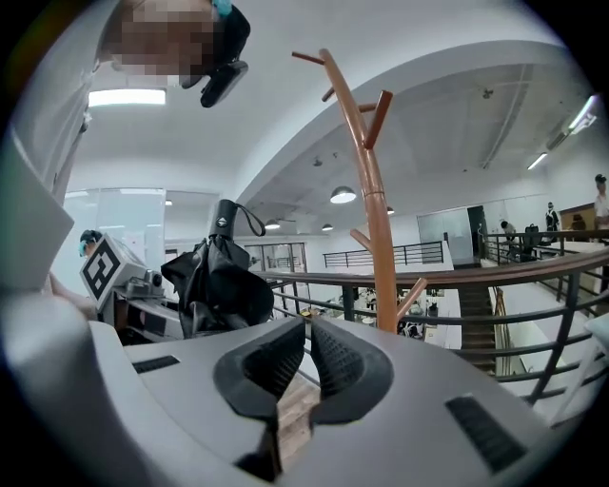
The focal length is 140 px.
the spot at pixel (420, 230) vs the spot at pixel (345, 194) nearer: the spot at pixel (345, 194)
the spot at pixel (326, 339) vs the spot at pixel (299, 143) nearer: the spot at pixel (326, 339)
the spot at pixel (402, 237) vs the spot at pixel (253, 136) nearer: the spot at pixel (253, 136)
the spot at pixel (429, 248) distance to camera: 16.5 ft
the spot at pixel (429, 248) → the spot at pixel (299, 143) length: 21.7 ft
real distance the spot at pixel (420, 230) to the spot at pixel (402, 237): 2.9 ft
